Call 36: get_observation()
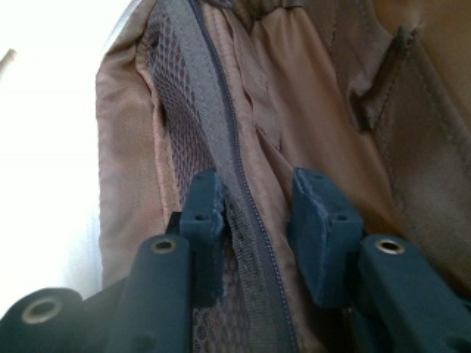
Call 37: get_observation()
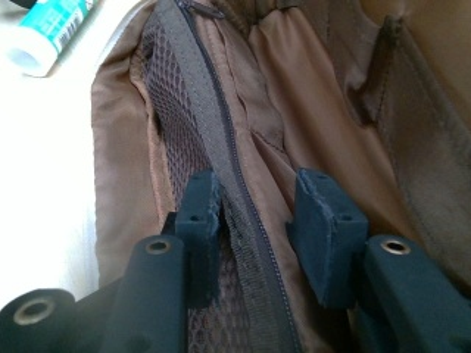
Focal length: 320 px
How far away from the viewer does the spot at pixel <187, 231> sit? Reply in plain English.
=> Somewhere near 0.071 m.
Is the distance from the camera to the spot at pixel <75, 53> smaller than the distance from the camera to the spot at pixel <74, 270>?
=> no
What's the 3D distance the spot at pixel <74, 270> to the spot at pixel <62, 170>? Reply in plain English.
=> My estimate is 0.055 m.
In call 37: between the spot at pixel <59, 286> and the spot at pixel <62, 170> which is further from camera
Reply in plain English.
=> The more distant is the spot at pixel <62, 170>.
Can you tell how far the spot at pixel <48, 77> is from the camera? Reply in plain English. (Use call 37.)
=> Looks like 0.195 m.
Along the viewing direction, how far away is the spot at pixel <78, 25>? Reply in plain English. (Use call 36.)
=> Looks like 0.201 m.
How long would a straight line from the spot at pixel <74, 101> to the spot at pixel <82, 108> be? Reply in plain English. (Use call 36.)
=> roughly 0.008 m
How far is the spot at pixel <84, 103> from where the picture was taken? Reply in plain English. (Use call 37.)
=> Looks like 0.182 m.
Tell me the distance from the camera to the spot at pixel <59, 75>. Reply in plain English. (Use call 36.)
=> It's about 0.182 m away.
